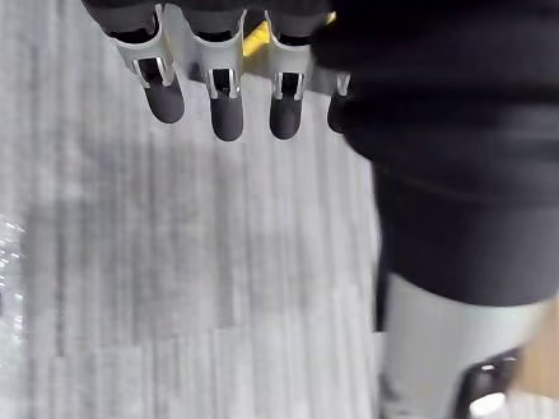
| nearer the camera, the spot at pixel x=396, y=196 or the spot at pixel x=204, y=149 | the spot at pixel x=396, y=196 |
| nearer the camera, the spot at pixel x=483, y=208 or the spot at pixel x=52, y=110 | the spot at pixel x=483, y=208 |
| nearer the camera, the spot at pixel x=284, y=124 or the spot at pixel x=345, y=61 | the spot at pixel x=345, y=61 |
